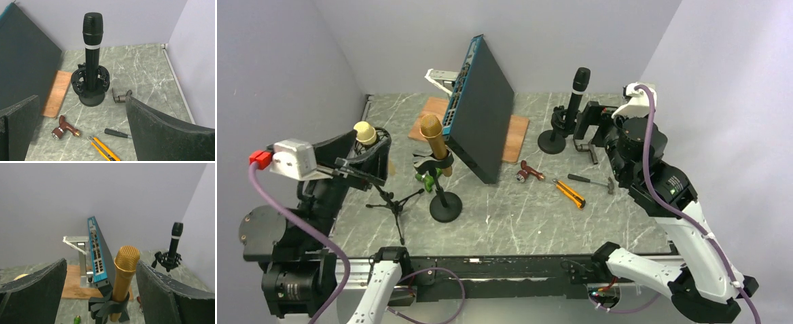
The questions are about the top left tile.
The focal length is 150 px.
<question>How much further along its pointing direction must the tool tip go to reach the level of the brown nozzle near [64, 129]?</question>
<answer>around 4.8 inches</answer>
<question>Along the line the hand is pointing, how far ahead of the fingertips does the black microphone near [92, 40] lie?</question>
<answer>around 7.2 inches</answer>
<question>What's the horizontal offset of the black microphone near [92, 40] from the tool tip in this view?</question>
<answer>right by 0.6 inches</answer>
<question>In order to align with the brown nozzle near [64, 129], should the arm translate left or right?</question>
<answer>left</answer>
